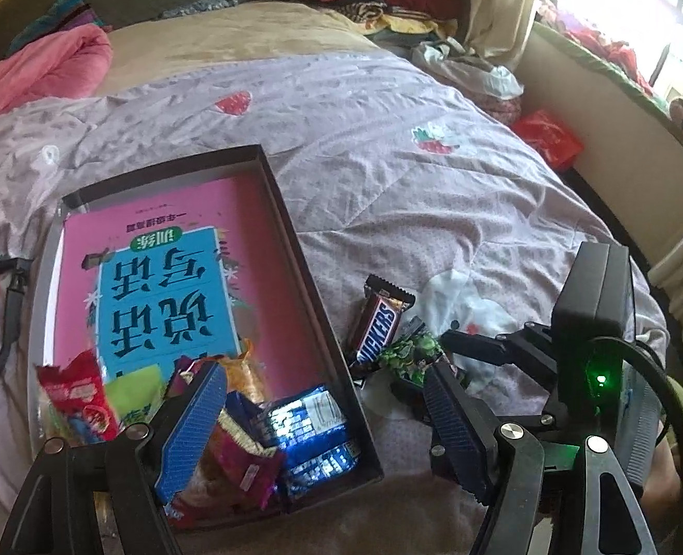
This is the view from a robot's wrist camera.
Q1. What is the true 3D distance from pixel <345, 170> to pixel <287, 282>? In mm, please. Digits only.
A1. 151

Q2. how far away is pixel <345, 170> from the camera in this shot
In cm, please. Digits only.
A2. 32.7

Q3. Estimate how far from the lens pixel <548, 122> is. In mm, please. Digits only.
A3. 1199

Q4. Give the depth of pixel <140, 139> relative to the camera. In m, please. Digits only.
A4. 0.343

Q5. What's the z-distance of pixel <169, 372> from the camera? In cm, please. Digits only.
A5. 19.2

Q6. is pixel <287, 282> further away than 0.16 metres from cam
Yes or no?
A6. Yes.

